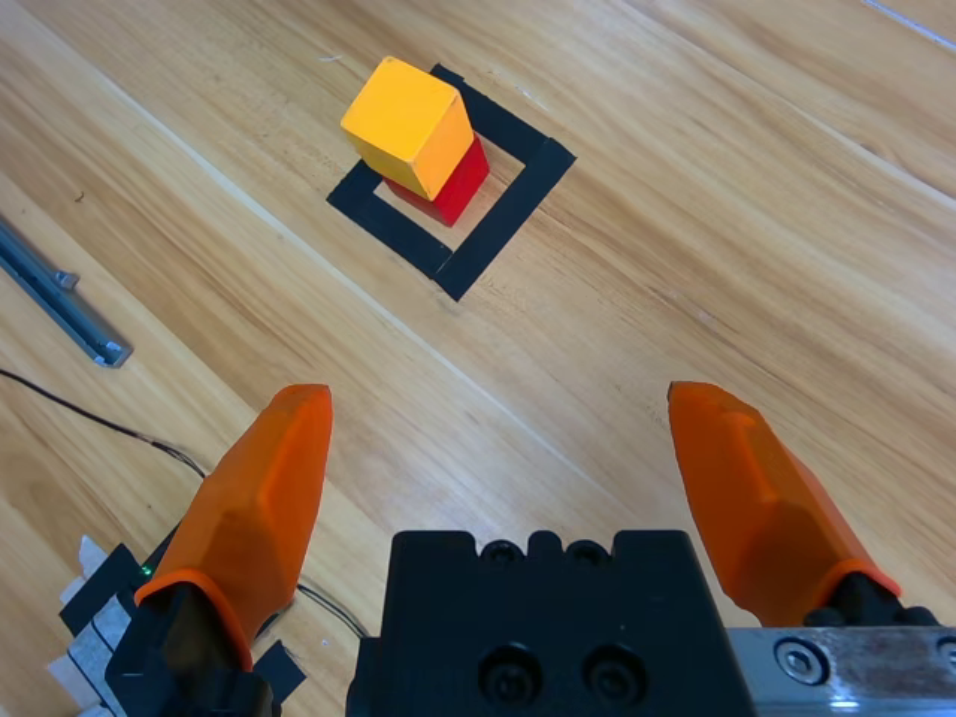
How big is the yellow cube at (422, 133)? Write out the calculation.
Real span ≈ 5.2 cm
Endpoints: (361, 93), (460, 159)
Span in the image = √((460 − 361)² + (159 − 93)²) = 119 px
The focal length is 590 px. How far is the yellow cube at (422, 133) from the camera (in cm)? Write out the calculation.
Distance from the camera = focal length × real span / span in the image = 590 × 5.2 / 119 = 25.8 cm
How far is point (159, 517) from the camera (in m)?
0.332
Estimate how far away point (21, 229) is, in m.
0.373
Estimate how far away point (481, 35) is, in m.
0.337
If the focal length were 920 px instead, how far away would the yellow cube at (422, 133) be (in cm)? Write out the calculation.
Distance from the camera = focal length × real span / span in the image = 920 × 5.2 / 119 = 40.2 cm
